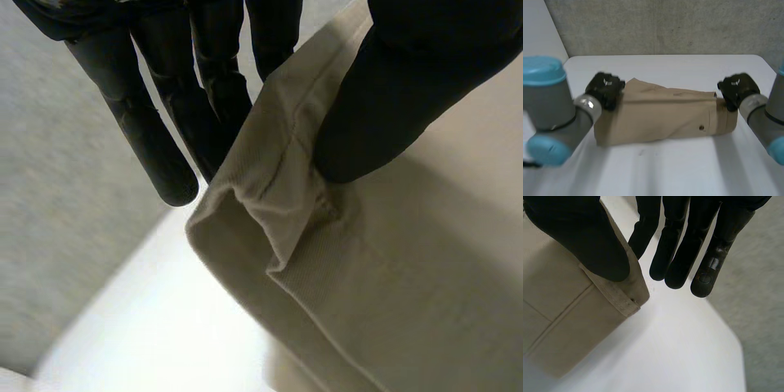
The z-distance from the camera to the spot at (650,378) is 25 cm.
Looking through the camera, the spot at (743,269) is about 59 cm away.
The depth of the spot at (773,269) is 55 cm.
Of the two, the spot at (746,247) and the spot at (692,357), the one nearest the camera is the spot at (692,357).
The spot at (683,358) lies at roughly 34 cm from the camera.
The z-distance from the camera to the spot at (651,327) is 33 cm.
